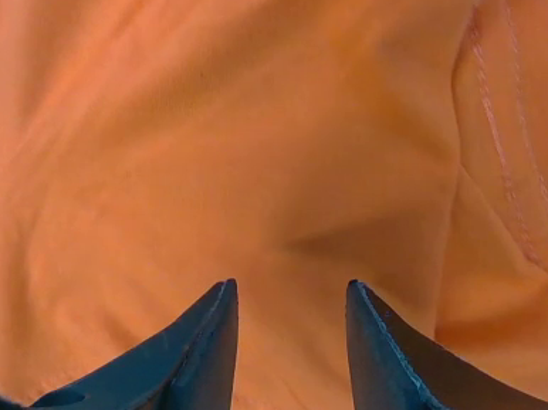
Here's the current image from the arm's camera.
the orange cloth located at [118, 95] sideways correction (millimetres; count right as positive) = -48
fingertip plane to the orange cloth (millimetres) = 46
